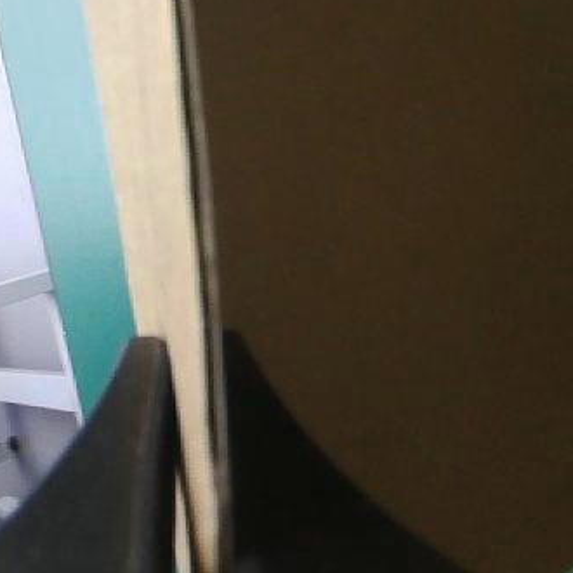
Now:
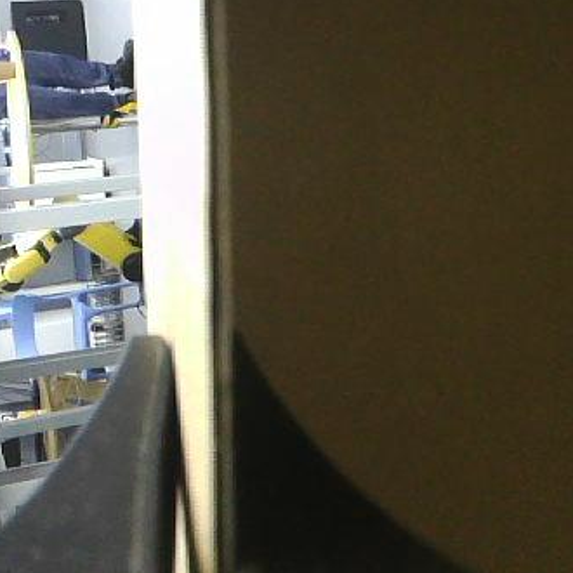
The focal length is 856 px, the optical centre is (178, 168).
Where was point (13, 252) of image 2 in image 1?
out of view
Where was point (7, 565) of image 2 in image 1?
on the gripper
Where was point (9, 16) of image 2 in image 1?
out of view
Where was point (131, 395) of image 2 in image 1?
on the gripper
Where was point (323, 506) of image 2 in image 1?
on the gripper
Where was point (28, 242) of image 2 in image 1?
out of view
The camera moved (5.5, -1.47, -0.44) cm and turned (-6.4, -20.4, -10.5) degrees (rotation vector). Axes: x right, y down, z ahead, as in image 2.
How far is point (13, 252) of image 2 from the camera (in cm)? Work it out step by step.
Same point in image 1: out of view, so can't triangulate
Depth ≈ 348.9 cm
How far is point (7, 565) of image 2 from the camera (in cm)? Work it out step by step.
Same point in image 1: it moves with the camera, so can't triangulate
Depth ≈ 6.6 cm
